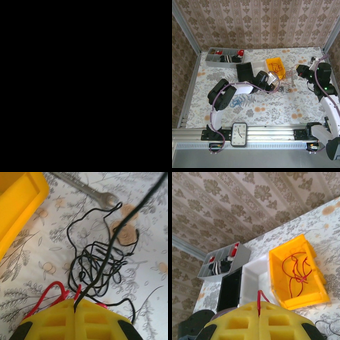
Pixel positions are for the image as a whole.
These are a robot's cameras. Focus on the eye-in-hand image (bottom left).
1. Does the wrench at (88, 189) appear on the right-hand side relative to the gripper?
yes
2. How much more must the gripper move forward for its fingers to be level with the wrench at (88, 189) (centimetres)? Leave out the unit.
14.2
